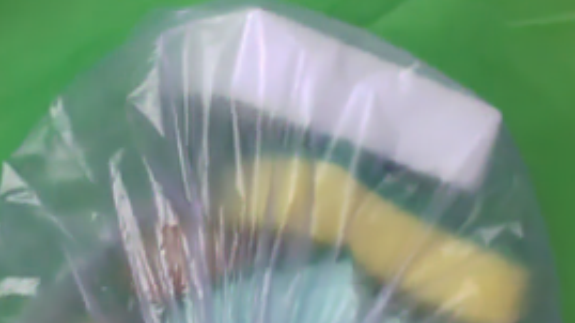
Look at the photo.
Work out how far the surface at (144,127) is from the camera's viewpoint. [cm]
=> 26.3 cm.
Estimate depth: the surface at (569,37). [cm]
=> 42.7 cm.
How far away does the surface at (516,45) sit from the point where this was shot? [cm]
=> 41.7 cm.
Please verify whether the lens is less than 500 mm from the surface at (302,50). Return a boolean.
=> True
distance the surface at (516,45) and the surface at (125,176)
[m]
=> 0.217 m.
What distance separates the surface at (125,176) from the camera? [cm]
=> 25.8 cm.
